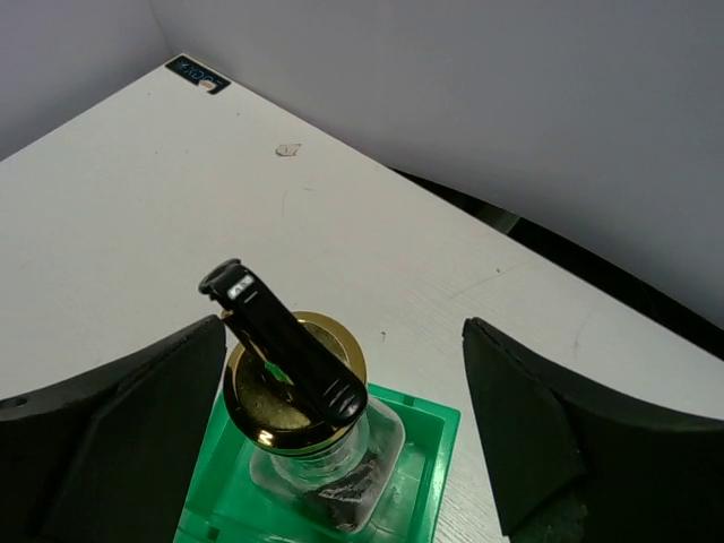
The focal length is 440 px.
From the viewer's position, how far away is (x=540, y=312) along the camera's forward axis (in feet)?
1.37

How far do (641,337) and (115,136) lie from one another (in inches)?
24.97

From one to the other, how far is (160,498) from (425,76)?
43.2 cm

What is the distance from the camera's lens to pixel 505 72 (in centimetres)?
38.5

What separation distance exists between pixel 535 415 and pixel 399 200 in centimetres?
41.7

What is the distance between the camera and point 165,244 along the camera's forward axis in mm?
466

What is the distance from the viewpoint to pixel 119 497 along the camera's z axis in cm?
8.5

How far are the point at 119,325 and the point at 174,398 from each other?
1.183ft

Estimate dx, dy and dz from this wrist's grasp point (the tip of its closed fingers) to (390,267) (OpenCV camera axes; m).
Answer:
(0.035, -0.027, 0.297)

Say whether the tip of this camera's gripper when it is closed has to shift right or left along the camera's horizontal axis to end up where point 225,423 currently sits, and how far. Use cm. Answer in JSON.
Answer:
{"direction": "left", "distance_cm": 9.5}

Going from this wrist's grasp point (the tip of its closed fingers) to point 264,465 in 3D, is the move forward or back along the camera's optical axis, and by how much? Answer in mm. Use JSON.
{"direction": "forward", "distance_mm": 21}

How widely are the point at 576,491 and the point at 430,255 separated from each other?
0.39m

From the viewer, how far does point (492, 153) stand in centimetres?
45.7

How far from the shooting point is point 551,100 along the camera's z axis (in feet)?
1.24

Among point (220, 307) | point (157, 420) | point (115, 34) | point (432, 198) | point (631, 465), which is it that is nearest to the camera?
point (631, 465)

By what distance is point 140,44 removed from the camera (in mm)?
632

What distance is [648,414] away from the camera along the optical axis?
0.07 meters

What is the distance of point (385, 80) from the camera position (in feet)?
1.54

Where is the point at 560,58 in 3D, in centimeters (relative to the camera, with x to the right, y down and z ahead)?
(15.7, -17.4, 34.7)

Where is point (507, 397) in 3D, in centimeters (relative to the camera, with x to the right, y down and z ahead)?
(3.4, 2.8, 10.5)

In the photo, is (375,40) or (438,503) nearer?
(438,503)

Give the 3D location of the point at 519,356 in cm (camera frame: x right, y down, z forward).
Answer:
(3.8, 1.9, 10.6)

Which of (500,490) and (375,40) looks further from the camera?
(375,40)

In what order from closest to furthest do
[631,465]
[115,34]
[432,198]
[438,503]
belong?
[631,465]
[438,503]
[432,198]
[115,34]

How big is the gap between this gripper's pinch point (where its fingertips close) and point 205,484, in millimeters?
231

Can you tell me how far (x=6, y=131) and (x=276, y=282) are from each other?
1.409 ft

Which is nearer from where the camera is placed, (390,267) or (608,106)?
(608,106)
